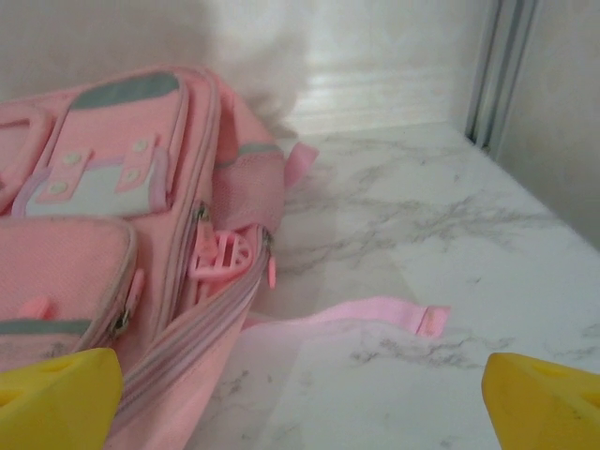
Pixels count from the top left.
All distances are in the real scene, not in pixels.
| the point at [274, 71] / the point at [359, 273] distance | 0.286 m |
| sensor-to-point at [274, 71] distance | 0.442 m |
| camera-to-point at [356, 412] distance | 0.192 m |
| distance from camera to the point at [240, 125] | 0.325 m |
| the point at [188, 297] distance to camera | 0.216 m |
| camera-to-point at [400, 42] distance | 0.434 m |
